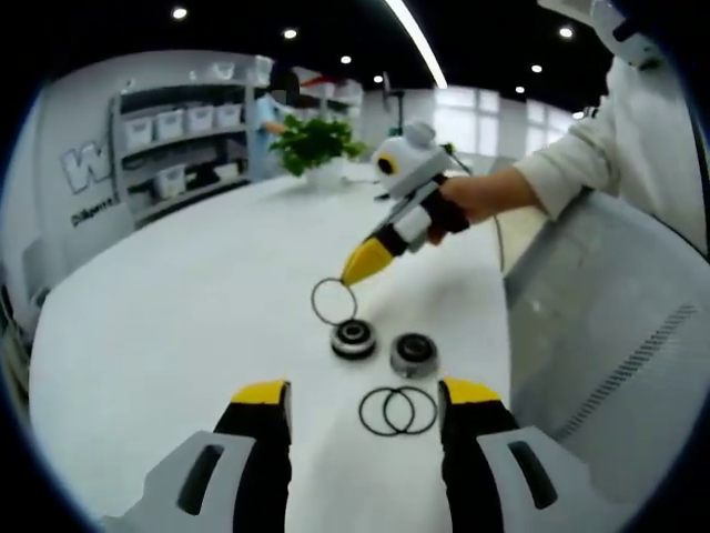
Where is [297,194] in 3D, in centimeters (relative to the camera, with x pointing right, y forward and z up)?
(-22.9, 82.8, 28.9)

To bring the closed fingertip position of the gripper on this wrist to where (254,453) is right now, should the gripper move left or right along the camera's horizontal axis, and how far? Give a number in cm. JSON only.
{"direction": "left", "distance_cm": 3.6}

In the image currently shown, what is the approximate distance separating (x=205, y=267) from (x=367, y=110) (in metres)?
5.14

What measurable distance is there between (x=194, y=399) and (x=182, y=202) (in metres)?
2.47

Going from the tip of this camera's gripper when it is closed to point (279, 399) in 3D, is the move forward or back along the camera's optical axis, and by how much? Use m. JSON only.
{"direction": "back", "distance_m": 0.029}

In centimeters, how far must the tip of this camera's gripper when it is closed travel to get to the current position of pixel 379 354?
10.0

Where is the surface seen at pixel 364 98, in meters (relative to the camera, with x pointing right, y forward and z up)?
(0.113, 4.067, 3.740)

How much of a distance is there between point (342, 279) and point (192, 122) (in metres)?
2.27

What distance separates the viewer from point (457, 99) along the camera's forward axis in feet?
11.48

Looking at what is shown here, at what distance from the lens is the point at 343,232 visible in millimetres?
473

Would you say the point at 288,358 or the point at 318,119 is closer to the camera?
the point at 288,358

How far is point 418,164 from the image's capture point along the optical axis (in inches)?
8.48

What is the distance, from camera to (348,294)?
29.4 cm

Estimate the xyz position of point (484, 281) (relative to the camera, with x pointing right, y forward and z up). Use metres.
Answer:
(0.185, 0.314, -0.014)

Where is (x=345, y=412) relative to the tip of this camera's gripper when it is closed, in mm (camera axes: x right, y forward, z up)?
(-14, 45, -51)

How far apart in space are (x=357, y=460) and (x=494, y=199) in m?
0.29

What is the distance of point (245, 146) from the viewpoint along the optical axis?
7.691 feet

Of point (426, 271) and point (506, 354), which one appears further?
point (426, 271)

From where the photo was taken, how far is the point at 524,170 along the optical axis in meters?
0.22

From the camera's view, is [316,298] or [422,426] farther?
[316,298]

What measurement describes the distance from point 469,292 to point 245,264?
1.154 feet

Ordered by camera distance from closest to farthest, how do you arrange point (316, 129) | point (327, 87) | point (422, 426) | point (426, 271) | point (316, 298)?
point (422, 426) → point (316, 298) → point (426, 271) → point (316, 129) → point (327, 87)

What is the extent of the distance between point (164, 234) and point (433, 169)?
76.6 centimetres

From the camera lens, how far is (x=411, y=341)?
0.658 ft

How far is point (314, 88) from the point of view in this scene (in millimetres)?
2760

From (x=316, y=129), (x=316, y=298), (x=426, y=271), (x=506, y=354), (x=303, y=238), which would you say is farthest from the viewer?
(x=316, y=129)

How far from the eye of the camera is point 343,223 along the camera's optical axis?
20.65 inches
